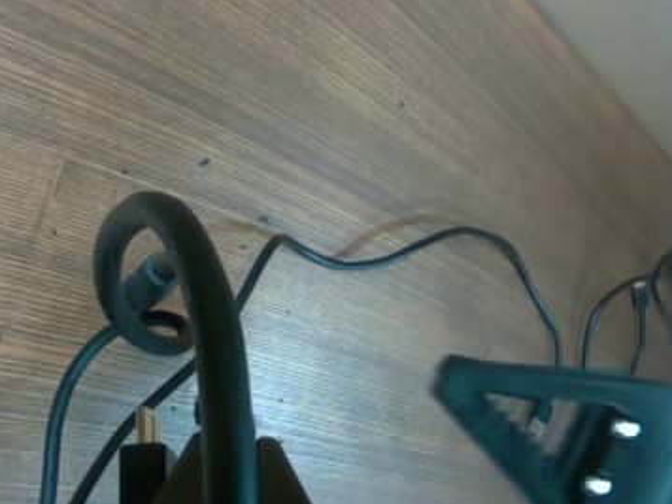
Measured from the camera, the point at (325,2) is 378 mm away.
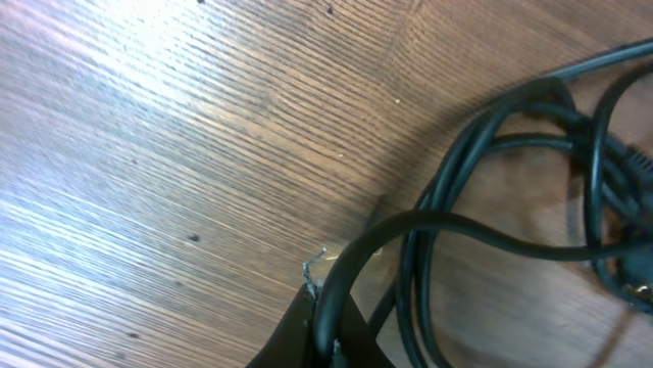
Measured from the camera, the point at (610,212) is 155 mm away.
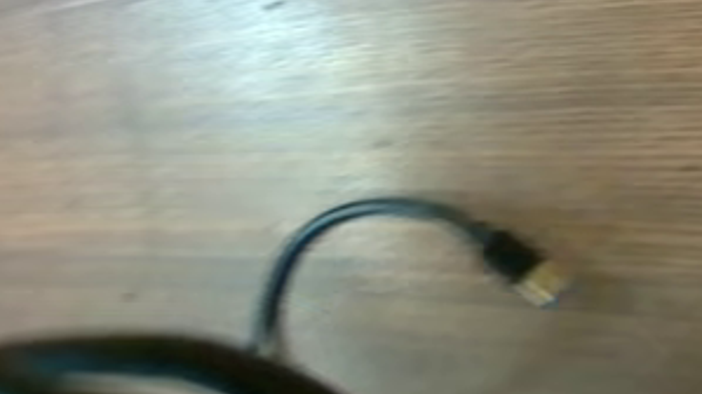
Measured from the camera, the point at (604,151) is 239 mm away.
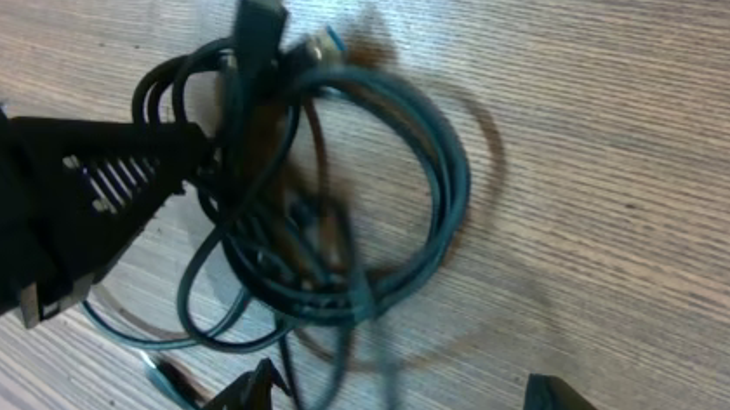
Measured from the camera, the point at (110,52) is 334 mm away.
